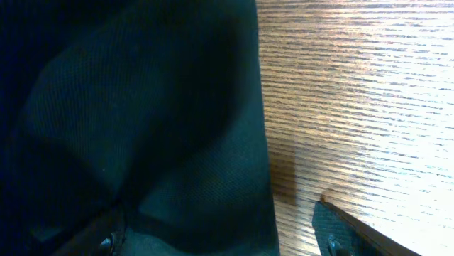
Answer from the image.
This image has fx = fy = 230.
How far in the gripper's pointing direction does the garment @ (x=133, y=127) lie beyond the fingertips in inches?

0.4 in

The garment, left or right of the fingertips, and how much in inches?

Left by 1.4 in

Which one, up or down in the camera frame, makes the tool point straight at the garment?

Up

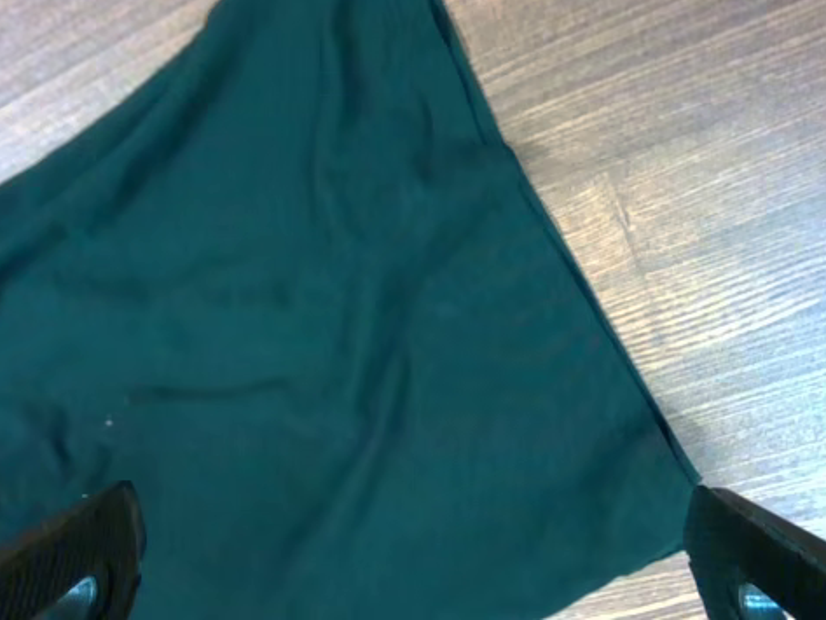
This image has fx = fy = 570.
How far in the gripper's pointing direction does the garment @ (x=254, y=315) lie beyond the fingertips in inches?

8.7 in

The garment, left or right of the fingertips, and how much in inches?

Left by 3.9 in

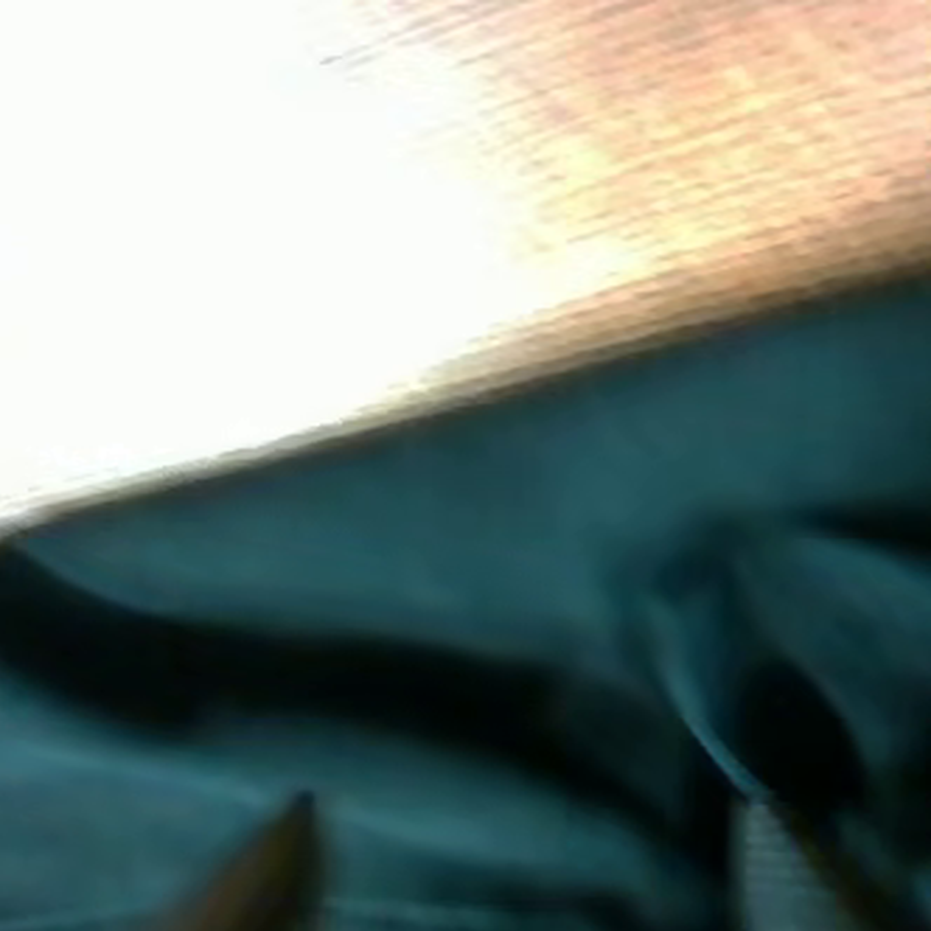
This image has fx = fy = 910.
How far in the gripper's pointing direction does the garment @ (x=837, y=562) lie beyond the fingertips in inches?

1.5 in

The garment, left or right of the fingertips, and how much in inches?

Right by 1.5 in

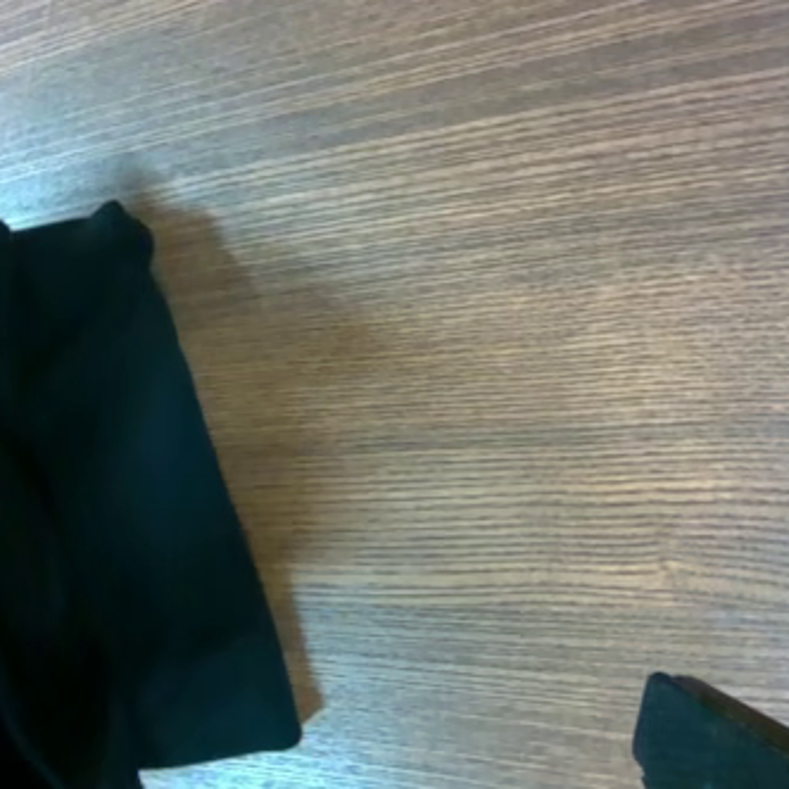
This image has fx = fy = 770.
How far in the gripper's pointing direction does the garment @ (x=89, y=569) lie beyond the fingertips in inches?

6.3 in

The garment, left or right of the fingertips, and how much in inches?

Left by 2.8 in

